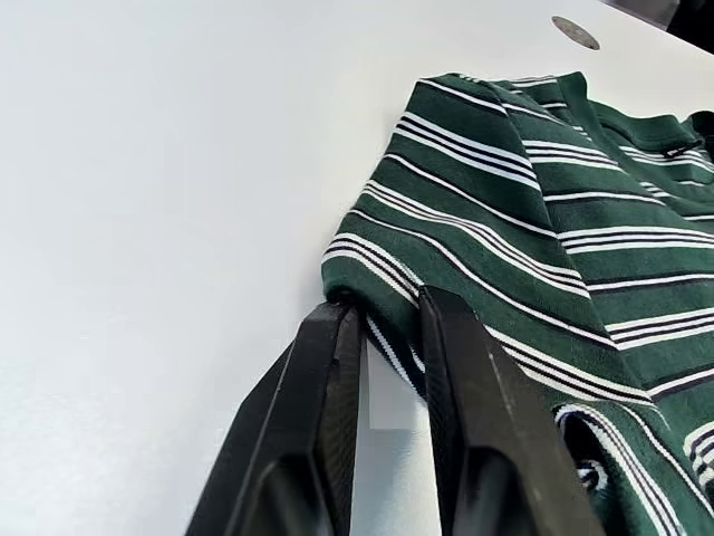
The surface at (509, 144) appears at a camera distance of 146 millimetres.
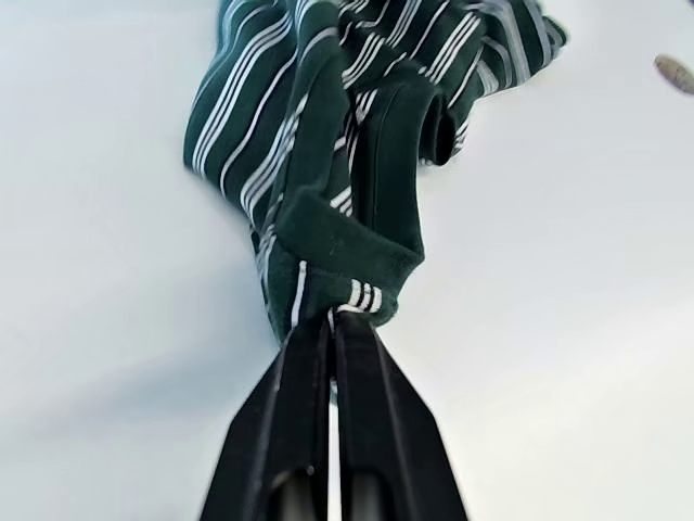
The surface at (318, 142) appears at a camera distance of 129 millimetres.
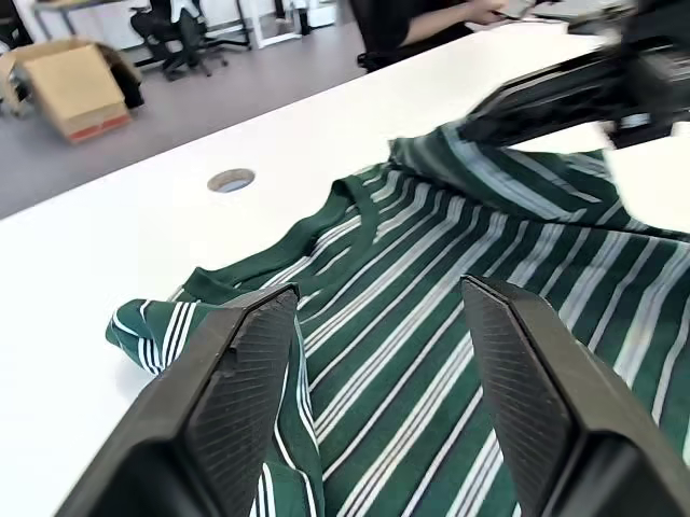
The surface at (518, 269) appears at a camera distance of 249 millimetres.
